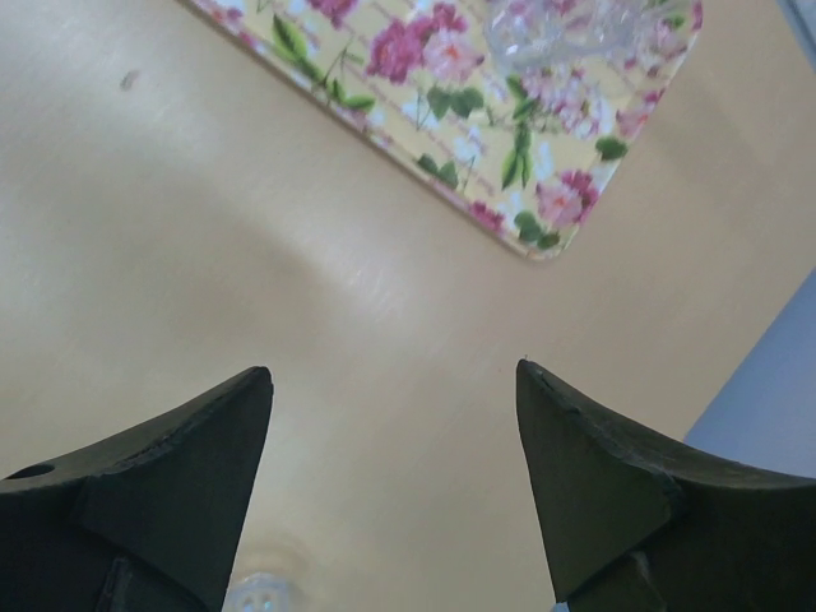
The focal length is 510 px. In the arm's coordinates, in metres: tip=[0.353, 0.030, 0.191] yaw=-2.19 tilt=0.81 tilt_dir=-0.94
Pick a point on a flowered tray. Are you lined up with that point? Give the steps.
Flowered tray: at (523, 152)
Where the gripper would land, going straight down: (317, 312)
Offset right in the image: about 0.135 m
Offset up in the image: about 0.099 m
Image right, in the arm's axes = (cos(yaw), sin(yaw)) = (cos(-2.19), sin(-2.19)) = (-0.580, -0.814)
Image up, in the arm's axes = (-sin(yaw), cos(yaw)) = (0.814, -0.580)
Move = offset right * image right + offset up * image up = 0.135 * (-0.580, -0.814) + 0.099 * (0.814, -0.580) = (0.002, -0.167) m
Target = tip + move = (0.353, 0.030) + (0.002, -0.167) = (0.355, -0.137) m
Distance to move = sqrt(0.002^2 + (-0.167)^2) = 0.167 m
Lined up (within 0.02 m)? 0.167 >= 0.02, so no
